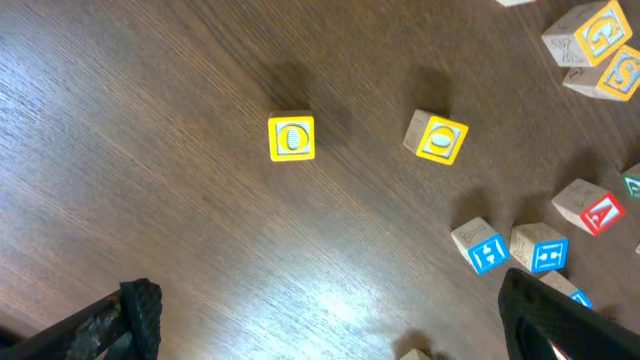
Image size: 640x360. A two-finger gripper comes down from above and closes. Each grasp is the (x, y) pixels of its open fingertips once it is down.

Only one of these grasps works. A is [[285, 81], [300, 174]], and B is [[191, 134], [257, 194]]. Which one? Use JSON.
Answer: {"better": "A", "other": "misses"}

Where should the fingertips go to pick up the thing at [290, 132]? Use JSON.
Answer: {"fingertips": [[258, 132], [326, 130]]}

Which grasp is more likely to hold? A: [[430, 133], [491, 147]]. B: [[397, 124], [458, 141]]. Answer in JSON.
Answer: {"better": "B", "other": "finger_hits_object"}

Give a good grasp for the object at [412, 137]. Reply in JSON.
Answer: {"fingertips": [[416, 171], [438, 91]]}

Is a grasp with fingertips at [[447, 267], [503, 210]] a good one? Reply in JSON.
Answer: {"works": true}

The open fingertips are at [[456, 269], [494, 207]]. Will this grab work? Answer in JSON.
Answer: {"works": true}

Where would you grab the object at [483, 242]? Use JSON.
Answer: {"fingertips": [[447, 255], [501, 225]]}

